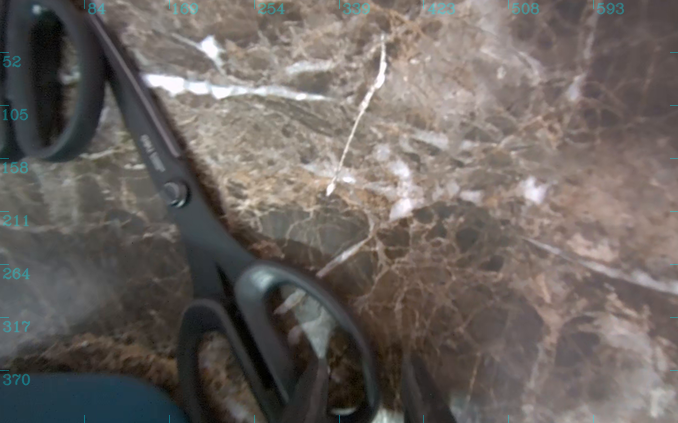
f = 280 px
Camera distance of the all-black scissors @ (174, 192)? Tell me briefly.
10.7 cm, roughly.
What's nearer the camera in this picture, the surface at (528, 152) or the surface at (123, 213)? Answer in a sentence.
It looks like the surface at (528, 152) is nearer.
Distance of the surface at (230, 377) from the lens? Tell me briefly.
Roughly 11.2 cm from the viewpoint.
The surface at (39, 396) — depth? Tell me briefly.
Looks like 9.8 cm.
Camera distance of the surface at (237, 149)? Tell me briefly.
Depth: 10.9 cm.
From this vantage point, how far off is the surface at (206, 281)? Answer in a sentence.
The surface at (206, 281) sits about 11.0 cm away.
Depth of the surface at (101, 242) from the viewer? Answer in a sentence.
That's 12.0 cm.
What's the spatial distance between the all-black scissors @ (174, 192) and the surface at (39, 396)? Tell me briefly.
Just about 7.5 cm.
